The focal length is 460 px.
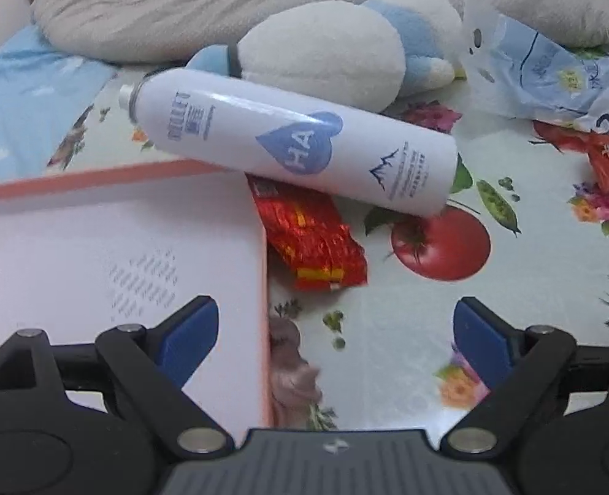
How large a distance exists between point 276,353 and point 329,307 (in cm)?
4.3

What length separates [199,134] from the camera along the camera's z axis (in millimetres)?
273

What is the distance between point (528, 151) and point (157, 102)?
0.29 metres

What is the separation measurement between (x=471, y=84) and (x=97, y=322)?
0.34 m

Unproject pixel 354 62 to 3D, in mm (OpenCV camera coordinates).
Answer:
(34, -130, 304)

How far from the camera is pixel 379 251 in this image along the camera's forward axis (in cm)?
29.9

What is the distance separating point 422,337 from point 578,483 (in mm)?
210

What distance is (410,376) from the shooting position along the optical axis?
239mm

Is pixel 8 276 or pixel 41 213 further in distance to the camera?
pixel 41 213

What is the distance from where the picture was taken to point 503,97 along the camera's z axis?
35.9 centimetres

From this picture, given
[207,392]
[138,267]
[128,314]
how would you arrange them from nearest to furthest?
[207,392] < [128,314] < [138,267]

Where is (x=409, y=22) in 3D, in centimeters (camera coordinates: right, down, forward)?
(8.6, -18.7, 34.3)

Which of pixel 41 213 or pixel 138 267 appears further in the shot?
pixel 41 213

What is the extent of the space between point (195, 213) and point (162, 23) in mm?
298

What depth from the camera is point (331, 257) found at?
267mm

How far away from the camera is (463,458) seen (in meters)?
0.06

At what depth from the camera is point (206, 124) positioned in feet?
0.89

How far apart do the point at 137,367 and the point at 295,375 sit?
6.84 inches

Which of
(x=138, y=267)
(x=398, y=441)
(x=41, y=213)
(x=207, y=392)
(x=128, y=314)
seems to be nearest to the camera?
(x=398, y=441)

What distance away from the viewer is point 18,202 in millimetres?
347

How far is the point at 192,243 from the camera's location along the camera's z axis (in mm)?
315

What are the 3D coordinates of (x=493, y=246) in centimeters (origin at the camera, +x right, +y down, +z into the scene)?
(12.6, 0.1, 28.9)
